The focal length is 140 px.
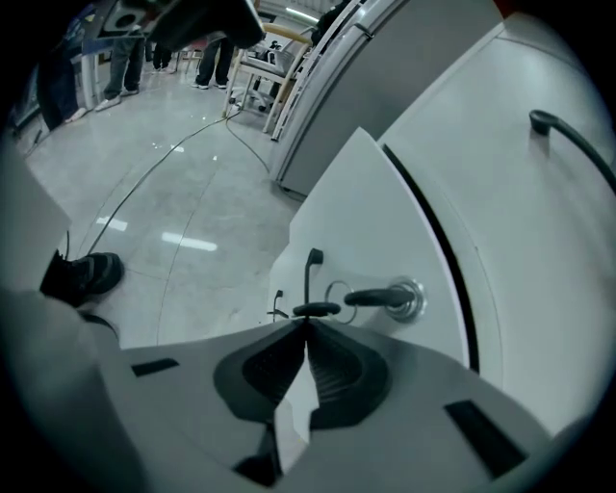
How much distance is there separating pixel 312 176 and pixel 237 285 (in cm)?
55.2

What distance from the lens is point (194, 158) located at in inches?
20.84

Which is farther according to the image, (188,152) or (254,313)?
(188,152)

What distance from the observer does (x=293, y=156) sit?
541mm

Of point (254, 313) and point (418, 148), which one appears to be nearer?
point (418, 148)

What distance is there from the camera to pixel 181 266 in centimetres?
36.4

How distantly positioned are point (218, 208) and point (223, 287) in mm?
307

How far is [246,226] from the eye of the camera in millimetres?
536

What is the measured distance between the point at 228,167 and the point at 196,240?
417mm

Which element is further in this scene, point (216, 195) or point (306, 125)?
point (216, 195)

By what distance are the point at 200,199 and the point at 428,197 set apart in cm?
66.5

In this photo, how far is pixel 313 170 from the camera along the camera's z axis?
0.61 meters

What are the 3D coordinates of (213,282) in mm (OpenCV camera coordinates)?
(-304, 113, 398)

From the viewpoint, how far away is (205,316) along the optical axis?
0.35 m

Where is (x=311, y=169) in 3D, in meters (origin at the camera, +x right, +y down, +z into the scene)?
(0.004, -0.341, 0.602)

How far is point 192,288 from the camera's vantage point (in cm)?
36.0

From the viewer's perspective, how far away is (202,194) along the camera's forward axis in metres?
0.49

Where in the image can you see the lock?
(405, 298)
